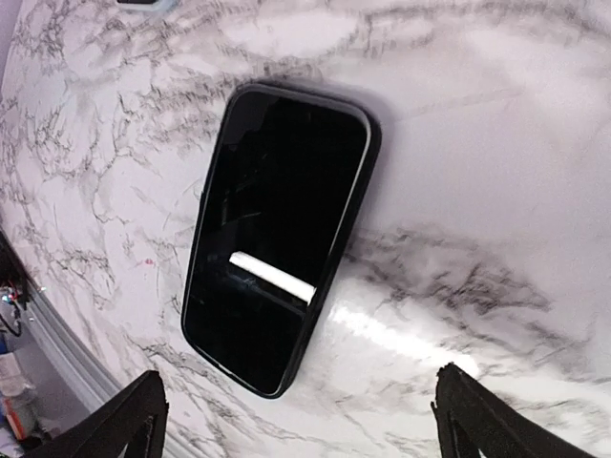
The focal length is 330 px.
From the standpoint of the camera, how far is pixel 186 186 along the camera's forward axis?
0.595ft

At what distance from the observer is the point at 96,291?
0.251 metres

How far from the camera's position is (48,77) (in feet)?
0.923

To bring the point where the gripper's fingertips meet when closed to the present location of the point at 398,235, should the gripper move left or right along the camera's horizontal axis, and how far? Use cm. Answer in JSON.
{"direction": "right", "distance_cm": 4.0}

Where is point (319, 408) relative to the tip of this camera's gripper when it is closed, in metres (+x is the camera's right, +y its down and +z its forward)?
(0.010, 0.045, 0.064)

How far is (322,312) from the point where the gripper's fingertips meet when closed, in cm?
5.9

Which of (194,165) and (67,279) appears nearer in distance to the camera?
(194,165)

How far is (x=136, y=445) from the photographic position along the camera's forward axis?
7.6cm

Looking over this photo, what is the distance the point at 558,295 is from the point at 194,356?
20.5cm

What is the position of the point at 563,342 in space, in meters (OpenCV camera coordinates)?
(0.110, 0.048, 0.100)

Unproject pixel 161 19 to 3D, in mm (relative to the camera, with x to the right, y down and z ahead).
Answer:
(-93, -142, 181)

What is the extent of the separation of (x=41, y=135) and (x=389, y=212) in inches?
15.24

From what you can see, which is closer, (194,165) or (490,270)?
(490,270)

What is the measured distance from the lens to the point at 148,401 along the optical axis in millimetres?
82

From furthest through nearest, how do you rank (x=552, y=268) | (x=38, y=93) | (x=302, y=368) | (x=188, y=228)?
(x=38, y=93)
(x=188, y=228)
(x=302, y=368)
(x=552, y=268)

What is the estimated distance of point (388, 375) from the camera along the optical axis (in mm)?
138

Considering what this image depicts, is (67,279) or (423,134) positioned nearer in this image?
(423,134)

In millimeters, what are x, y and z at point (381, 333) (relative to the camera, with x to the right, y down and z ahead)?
(37, 47, 138)

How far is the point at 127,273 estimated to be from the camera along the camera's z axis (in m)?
0.222

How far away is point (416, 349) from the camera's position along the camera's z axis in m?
0.131

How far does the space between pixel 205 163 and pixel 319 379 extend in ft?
0.422

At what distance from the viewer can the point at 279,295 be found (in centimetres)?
14.6

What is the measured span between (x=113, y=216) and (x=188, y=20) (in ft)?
0.492

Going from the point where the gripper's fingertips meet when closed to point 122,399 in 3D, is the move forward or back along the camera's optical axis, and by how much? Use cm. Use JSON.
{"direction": "back", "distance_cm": 2.2}

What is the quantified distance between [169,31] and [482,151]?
0.643 ft

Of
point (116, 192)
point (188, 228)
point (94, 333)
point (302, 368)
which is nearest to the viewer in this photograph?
point (302, 368)

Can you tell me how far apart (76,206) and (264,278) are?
0.218 m
